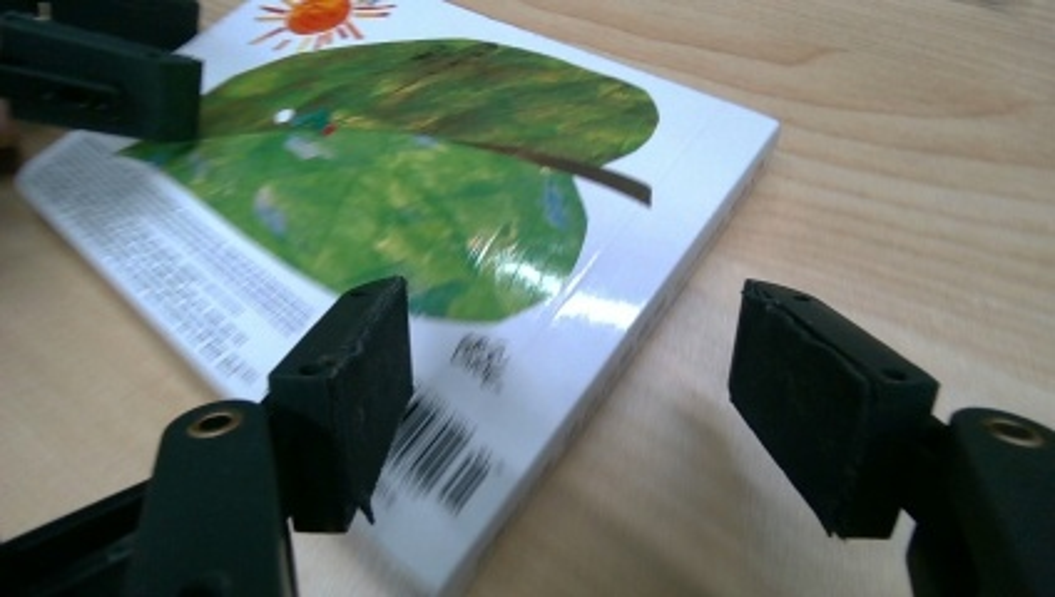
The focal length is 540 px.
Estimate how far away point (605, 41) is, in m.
0.178
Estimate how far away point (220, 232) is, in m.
0.133
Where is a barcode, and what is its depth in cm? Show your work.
Pixel: (436, 466)
Edges: (410, 491), (462, 421)
Apparent size = √((462 - 410)² + (491 - 421)²) = 87 px
Physical size ≈ 1.4 cm
Depth = focal length × physical size / apparent size = 540 × 1.4 / 87 = 8.7 cm
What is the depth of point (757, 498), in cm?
10.7
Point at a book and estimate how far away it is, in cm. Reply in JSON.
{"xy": [429, 148], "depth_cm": 13.9}
